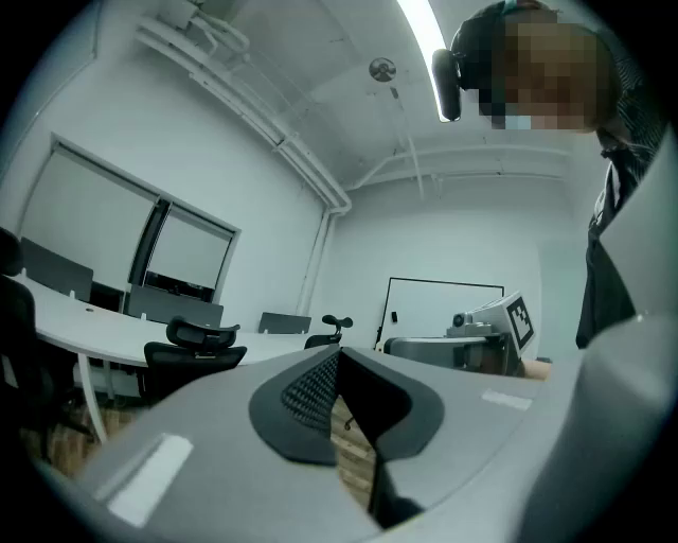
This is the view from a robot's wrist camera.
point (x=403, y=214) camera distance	2.248 m
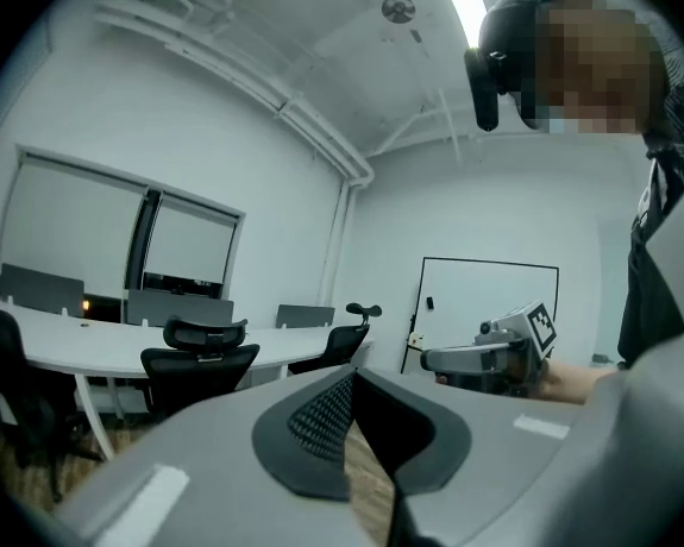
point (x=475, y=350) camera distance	0.155 m
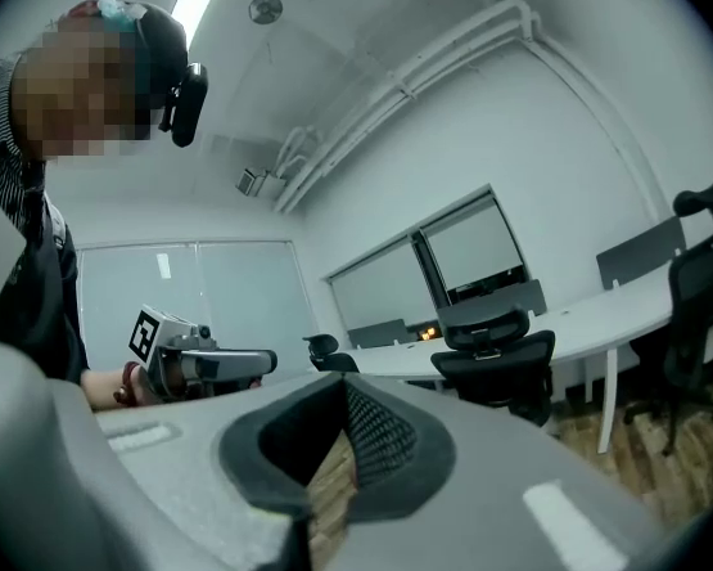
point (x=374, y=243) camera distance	1.987 m
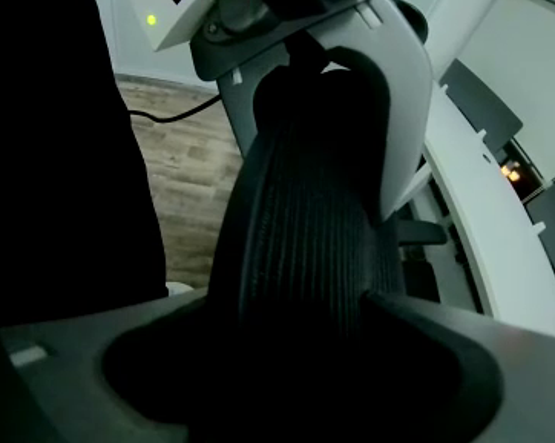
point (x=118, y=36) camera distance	1.313 m
